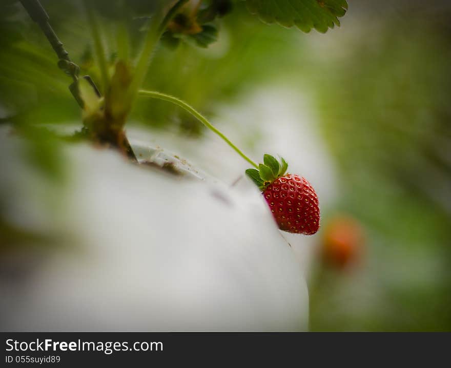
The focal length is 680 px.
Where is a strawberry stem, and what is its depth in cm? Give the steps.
Position in the image: (196, 116)
Endpoints: (141, 89), (258, 166)
Size in pixels = √((258 - 141)² + (166 - 89)²) = 140 px
Physical size ≈ 5.3 cm
Distance from the camera = focal length · physical size / size in pixels = 680 · 5.3 / 140 = 25.7 cm
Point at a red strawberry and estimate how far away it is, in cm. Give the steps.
Position in the image: (287, 196)
Endpoints: (261, 163), (314, 232)
Size in pixels = √((314 - 261)² + (232 - 163)²) = 87 px
Physical size ≈ 4.0 cm
Distance from the camera = focal length · physical size / size in pixels = 680 · 4.0 / 87 = 31.3 cm
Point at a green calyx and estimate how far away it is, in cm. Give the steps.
Position in the image: (267, 171)
Endpoints: (252, 180), (285, 160)
Size in pixels = √((285 - 252)² + (180 - 160)²) = 39 px
Physical size ≈ 1.8 cm
Distance from the camera = focal length · physical size / size in pixels = 680 · 1.8 / 39 = 31.4 cm
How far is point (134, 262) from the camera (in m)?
0.271
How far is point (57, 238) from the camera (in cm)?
26.0
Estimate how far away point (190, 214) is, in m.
0.275
